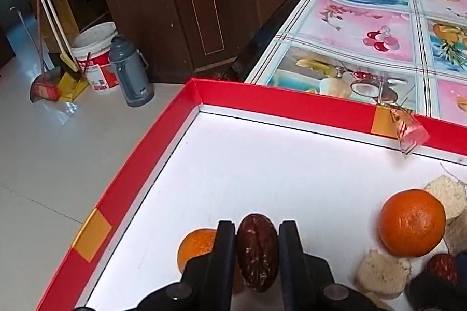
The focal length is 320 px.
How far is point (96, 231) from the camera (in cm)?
14.1
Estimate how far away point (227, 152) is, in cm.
19.6
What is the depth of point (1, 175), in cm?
129.0
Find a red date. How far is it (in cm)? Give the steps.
Position in the image: (256, 232)
Endpoints: (256, 213), (258, 292)
Size in pixels = √((258 − 256)² + (292 − 213)²) = 79 px
Actual size ≈ 2.9 cm
Depth = focal length × actual size ÷ size in pixels = 320 × 2.9 ÷ 79 = 11.7 cm
